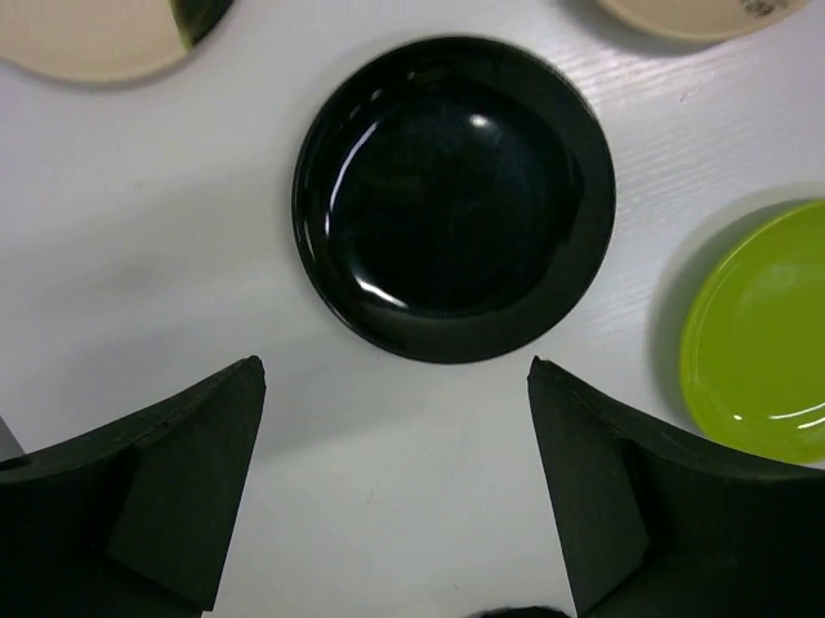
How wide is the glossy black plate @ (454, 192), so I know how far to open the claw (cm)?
14.8 centimeters
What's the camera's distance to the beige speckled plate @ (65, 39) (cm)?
21.9 centimeters
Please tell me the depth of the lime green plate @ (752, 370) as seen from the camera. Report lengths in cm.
27.8 centimeters
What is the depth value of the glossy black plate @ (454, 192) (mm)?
243 millimeters
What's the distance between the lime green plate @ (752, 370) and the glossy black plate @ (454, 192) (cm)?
19.4 centimeters
